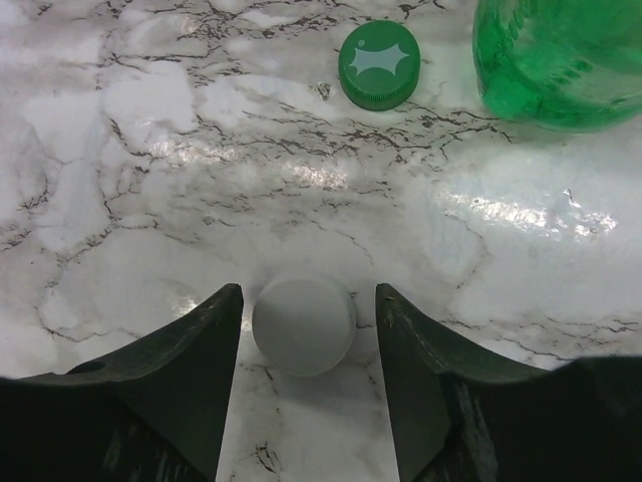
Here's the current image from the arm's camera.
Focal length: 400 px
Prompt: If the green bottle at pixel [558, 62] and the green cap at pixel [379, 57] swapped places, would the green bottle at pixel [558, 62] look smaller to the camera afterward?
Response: yes

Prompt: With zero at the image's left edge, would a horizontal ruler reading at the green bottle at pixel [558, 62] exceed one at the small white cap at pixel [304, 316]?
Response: yes

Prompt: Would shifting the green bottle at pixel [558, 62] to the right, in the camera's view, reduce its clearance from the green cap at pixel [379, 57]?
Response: no

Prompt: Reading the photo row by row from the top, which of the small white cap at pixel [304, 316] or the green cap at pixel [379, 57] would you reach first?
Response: the green cap

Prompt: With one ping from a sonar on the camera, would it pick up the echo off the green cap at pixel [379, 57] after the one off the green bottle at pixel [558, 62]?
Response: yes

